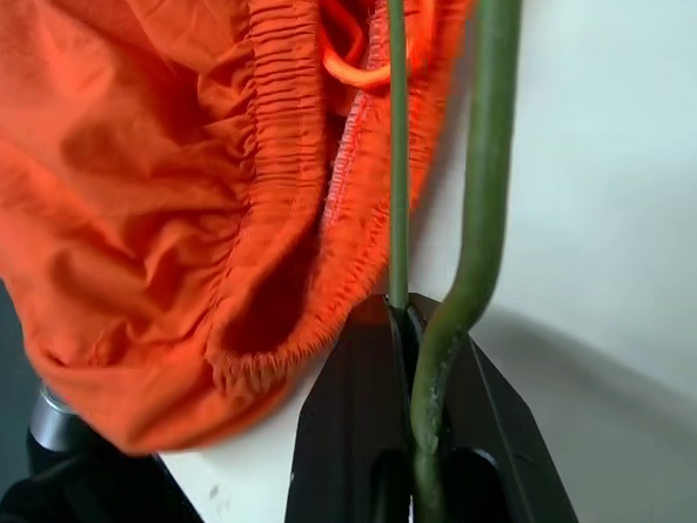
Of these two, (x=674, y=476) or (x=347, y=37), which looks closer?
(x=674, y=476)

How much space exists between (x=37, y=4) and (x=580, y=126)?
0.534ft

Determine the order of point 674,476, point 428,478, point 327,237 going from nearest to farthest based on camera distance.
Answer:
point 428,478 → point 674,476 → point 327,237

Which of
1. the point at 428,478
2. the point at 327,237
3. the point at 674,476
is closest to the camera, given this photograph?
the point at 428,478

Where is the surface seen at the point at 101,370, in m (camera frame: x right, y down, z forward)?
(-0.070, 0.031, 0.130)

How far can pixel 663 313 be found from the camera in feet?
0.321

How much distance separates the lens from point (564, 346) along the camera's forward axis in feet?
0.342

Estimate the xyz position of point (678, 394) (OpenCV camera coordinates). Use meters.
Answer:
(0.068, 0.027, 0.095)

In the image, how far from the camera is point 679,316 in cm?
9.6

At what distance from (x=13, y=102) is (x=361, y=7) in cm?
11.2

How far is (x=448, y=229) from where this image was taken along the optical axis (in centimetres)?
12.1

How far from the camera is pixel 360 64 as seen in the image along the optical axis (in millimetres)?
125

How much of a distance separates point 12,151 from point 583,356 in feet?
0.587

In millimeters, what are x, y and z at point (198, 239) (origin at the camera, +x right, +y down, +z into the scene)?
(-43, -6, 132)

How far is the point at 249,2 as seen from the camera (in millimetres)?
124

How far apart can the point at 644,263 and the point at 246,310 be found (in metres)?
0.095

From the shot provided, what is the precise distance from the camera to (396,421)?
6.0 centimetres

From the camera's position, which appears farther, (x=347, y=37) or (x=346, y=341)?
(x=347, y=37)

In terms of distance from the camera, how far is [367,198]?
12.0 centimetres

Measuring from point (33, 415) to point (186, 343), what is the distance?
33.4 cm

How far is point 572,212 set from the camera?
0.353 feet

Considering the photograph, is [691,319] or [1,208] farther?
[1,208]

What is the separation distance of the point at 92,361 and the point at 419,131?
0.112 m
